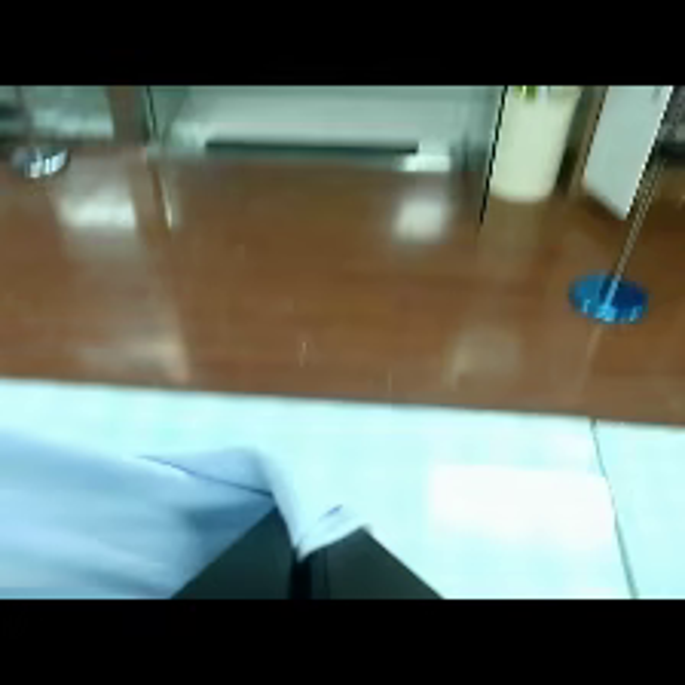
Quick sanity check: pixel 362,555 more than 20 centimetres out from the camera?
no
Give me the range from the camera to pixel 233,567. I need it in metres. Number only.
0.143
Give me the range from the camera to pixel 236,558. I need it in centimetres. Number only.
14.9
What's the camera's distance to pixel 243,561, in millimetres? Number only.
147
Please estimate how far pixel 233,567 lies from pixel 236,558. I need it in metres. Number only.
0.005
